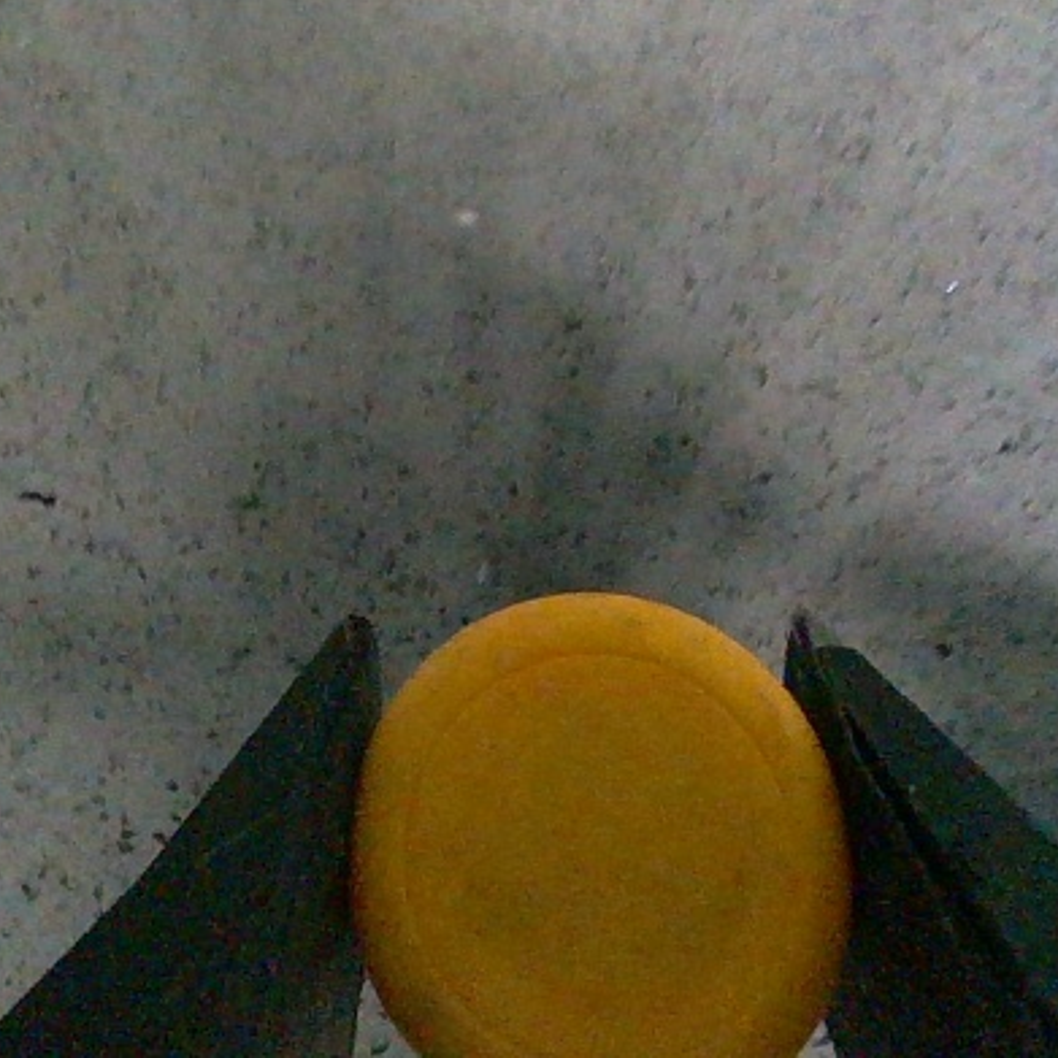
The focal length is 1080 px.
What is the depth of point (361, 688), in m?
0.089
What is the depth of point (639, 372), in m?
0.196
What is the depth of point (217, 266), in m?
0.207
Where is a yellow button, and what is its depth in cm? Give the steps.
Pixel: (604, 856)
Edge pixels: (358, 825), (840, 825)
Size in pixels = 840 − 358 = 482 px
Real size ≈ 3.6 cm
Depth = focal length × real size ÷ size in pixels = 1080 × 3.6 ÷ 482 = 8.1 cm
